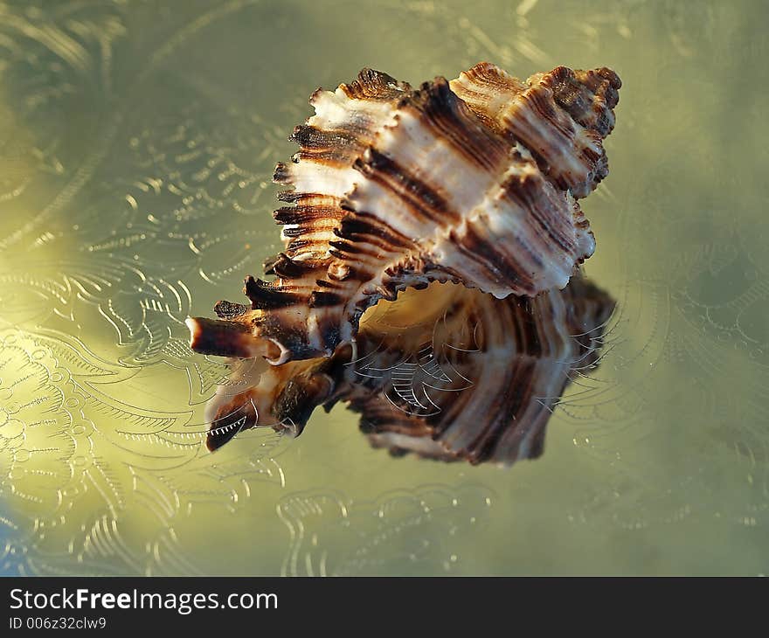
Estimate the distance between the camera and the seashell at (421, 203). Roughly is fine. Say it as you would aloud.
sixteen centimetres
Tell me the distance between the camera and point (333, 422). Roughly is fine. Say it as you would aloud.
eighteen centimetres
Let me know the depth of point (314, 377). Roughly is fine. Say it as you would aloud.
eighteen centimetres
